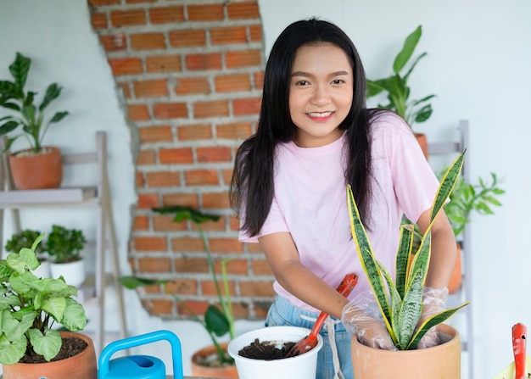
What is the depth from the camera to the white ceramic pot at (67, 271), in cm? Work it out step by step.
Edge pixels: (50, 273), (85, 273)
Real size across the line of sight ≈ 13.8 cm
Apparent size = 85 - 50 = 35 px
Focal length ≈ 660 px
Distance from the camera = focal length * real size / apparent size = 660 * 13.8 / 35 = 260.2 cm
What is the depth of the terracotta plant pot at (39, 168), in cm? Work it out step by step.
Edge pixels: (10, 168), (62, 168)
Real size across the line of sight ≈ 20.4 cm
Apparent size = 62 - 10 = 52 px
Distance from the camera = focal length * real size / apparent size = 660 * 20.4 / 52 = 258.9 cm
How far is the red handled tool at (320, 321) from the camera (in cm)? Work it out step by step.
Edge pixels: (356, 274), (295, 355)
Real size across the line of sight ≈ 18.2 cm
Apparent size = sqrt((356 - 295)^2 + (355 - 274)^2) = 101 px
Distance from the camera = focal length * real size / apparent size = 660 * 18.2 / 101 = 118.9 cm
